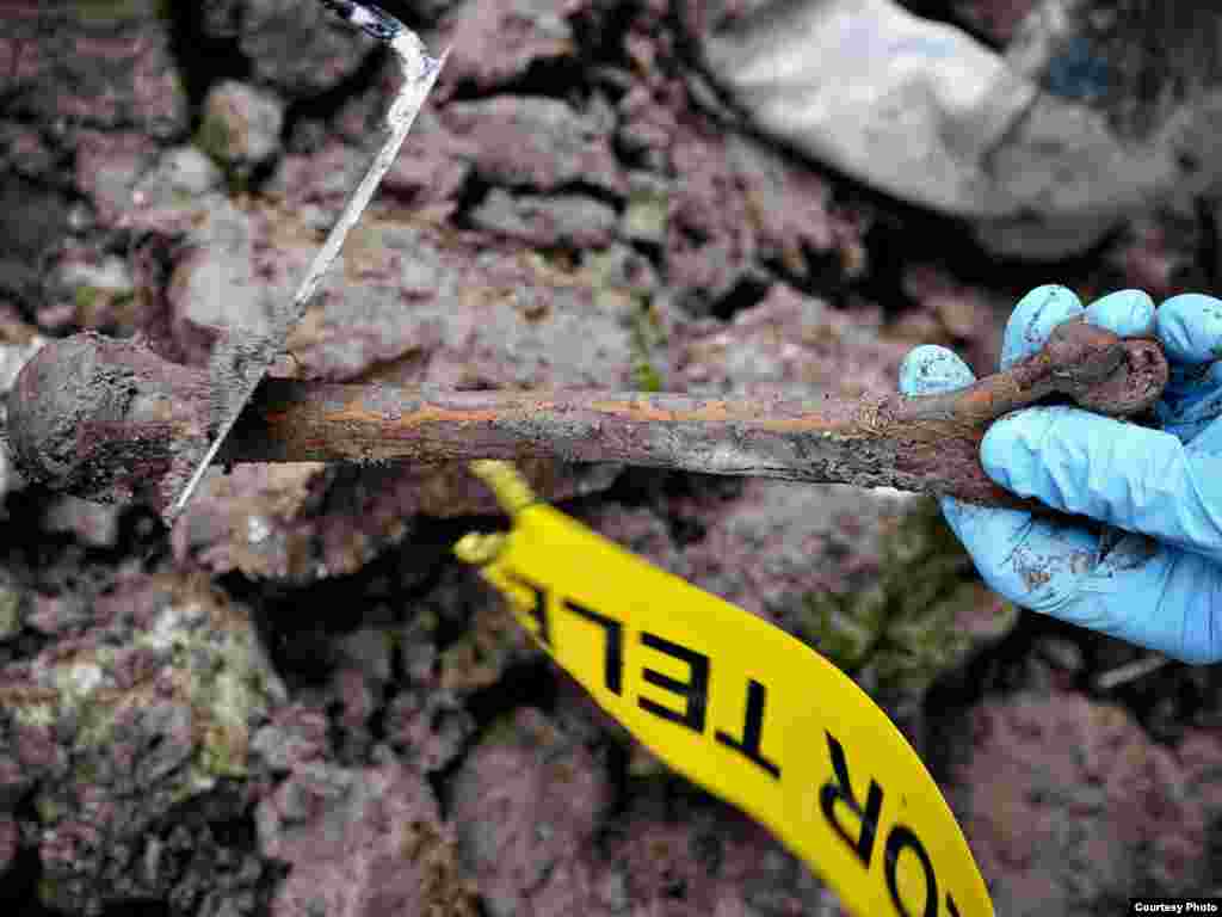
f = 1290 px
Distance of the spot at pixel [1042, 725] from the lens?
15.9 inches
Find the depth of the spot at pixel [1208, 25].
15.8 inches
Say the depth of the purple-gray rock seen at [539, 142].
15.1 inches
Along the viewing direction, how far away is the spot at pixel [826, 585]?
14.6 inches
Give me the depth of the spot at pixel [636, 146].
15.9 inches
